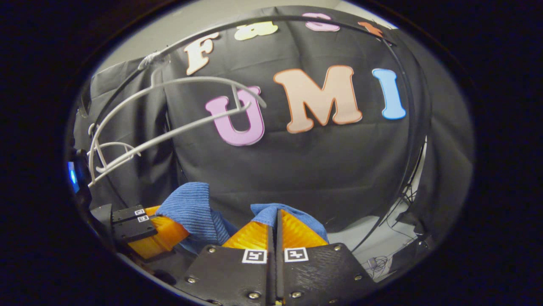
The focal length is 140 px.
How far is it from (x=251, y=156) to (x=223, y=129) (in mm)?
199

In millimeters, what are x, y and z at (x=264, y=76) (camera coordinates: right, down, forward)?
(-35, -392, 492)

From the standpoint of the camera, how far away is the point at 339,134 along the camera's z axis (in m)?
0.537

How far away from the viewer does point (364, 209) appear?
69.0 cm

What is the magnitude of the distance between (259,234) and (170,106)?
93.2cm

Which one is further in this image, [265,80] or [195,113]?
[195,113]

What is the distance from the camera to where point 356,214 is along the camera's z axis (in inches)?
28.26

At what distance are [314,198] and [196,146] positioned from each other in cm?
71.7

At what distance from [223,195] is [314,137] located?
0.620 metres

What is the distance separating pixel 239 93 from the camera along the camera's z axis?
539 mm

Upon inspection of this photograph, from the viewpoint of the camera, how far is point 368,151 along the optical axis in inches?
20.97

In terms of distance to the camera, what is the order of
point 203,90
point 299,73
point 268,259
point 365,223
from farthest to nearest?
point 365,223, point 203,90, point 299,73, point 268,259

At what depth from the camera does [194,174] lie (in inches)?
28.34

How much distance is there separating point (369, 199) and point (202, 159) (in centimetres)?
102.4

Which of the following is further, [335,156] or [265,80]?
[335,156]

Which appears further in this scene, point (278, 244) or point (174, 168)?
point (174, 168)

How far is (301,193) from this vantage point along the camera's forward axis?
0.659 metres

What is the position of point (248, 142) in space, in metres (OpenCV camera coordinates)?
(-0.112, -0.072, 0.618)

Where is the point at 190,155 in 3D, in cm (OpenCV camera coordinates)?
(-48.5, -0.4, 69.1)

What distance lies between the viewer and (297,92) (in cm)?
49.0

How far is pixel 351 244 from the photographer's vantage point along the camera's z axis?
0.756 meters

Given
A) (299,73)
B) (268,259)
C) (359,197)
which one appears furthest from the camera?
(359,197)

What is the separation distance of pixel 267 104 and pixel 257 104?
4.2 centimetres
